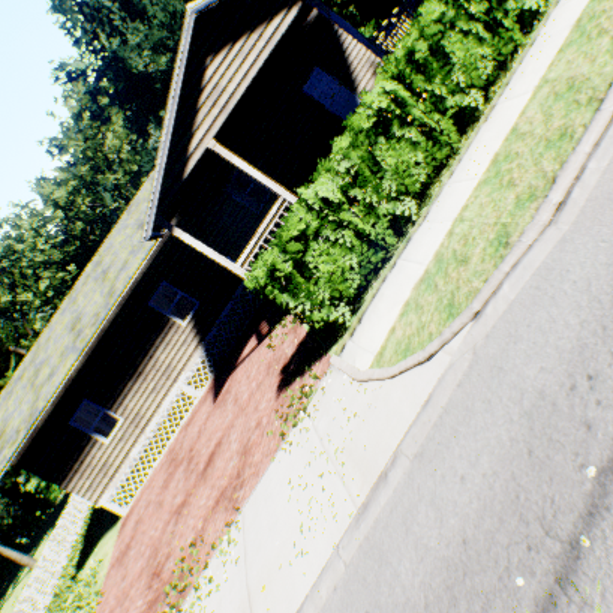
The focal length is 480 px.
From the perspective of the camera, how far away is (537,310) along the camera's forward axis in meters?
5.01

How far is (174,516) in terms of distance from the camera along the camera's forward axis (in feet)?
42.8

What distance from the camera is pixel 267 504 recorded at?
8352 millimetres

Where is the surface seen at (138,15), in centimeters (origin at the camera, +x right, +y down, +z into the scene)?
(-1812, -3150, 4816)

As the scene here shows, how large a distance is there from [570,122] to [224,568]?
28.3ft

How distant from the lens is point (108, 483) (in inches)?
735

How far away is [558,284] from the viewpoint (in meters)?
4.93

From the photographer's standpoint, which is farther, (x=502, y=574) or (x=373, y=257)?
(x=373, y=257)

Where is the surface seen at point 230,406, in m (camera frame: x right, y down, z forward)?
(-2.15, 2.73, 14.15)

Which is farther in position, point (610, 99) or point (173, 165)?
point (173, 165)

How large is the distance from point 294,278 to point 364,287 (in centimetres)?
157

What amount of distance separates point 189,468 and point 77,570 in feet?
37.2

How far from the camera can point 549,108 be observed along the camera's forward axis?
6.73m

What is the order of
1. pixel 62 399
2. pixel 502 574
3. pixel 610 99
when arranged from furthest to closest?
pixel 62 399
pixel 610 99
pixel 502 574

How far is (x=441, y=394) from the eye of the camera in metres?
5.74

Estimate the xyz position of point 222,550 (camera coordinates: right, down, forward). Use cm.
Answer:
(-145, 415, 902)

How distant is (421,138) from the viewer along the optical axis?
355 inches

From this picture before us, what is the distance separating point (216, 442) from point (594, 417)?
35.6ft

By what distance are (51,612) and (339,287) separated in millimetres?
20282

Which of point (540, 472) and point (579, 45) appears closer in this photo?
point (540, 472)

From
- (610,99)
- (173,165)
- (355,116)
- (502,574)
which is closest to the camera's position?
(502,574)

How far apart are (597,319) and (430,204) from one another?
492cm

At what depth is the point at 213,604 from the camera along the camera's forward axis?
8.13 meters
